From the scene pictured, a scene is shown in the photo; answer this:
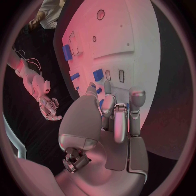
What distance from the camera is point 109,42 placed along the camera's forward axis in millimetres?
93

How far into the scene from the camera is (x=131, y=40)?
6.7cm

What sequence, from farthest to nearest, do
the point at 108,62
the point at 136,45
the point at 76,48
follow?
1. the point at 76,48
2. the point at 108,62
3. the point at 136,45

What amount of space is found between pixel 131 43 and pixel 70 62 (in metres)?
0.287

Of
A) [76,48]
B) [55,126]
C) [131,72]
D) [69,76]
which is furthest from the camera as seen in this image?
[55,126]

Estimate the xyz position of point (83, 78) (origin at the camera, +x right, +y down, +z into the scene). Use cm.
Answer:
(-6.6, -6.6, 22.4)

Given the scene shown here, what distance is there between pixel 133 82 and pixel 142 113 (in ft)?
0.248

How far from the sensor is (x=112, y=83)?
142mm

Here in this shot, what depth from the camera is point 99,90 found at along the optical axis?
0.194 m

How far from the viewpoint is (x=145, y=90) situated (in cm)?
9.4

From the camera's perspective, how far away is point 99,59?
0.138 metres

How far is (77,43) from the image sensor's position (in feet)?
0.456

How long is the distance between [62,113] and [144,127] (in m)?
1.290

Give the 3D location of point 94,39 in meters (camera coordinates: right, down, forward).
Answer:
(-0.010, -0.116, 0.107)

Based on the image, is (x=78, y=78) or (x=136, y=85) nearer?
(x=136, y=85)

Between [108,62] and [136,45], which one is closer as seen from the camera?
[136,45]

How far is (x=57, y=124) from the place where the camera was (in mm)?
827

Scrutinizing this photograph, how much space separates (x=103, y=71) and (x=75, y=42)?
0.126 m

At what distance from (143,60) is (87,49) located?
0.155 metres

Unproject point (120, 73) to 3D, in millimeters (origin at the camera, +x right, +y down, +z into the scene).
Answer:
(47, -44, 112)

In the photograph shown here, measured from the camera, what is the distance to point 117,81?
12.7 centimetres

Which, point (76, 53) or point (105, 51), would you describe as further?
point (76, 53)

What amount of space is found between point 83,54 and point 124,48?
0.466ft
